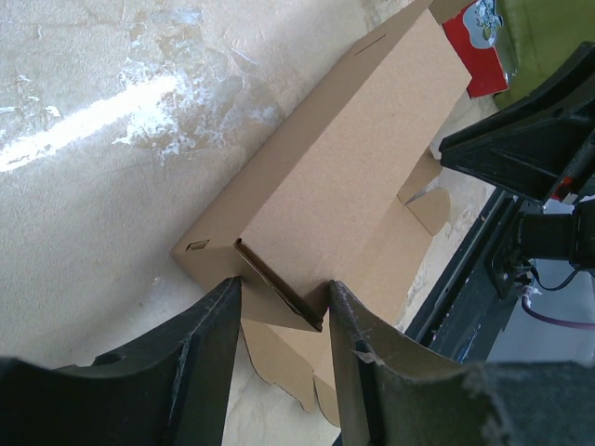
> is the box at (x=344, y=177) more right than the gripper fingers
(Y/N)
Y
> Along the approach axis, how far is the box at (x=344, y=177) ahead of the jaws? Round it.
4 cm
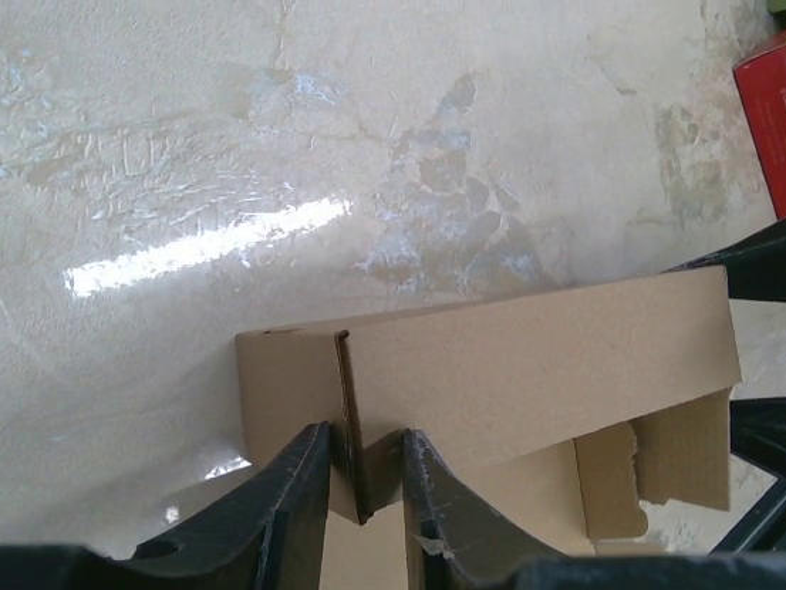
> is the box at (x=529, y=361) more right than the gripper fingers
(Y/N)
Y
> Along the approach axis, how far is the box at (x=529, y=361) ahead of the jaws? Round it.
3 cm
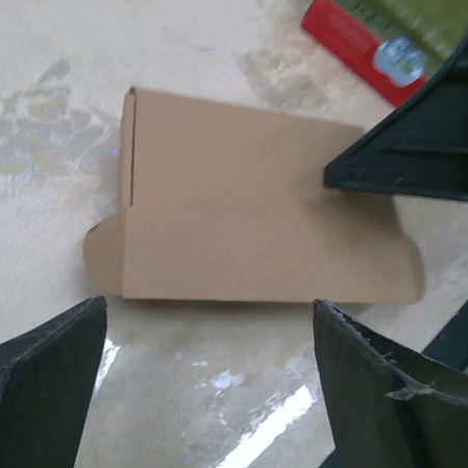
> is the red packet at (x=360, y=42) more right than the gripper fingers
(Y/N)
Y
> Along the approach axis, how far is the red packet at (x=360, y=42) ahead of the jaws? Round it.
33 cm
